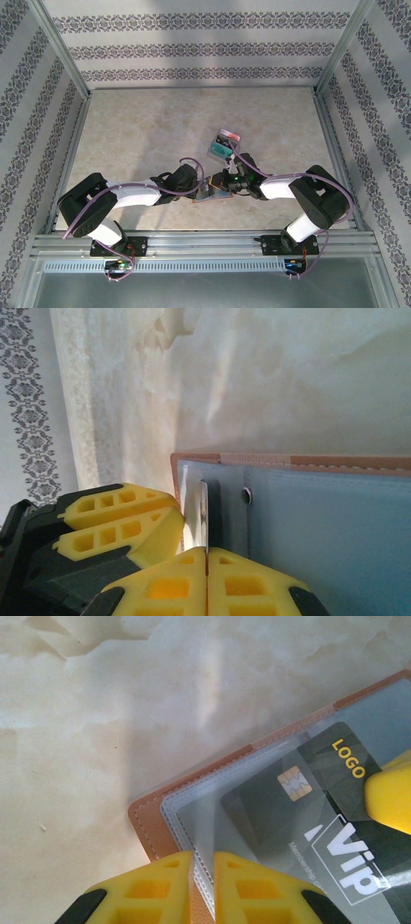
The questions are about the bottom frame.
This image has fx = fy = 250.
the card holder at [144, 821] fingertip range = 3 cm
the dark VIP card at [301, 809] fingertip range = 4 cm
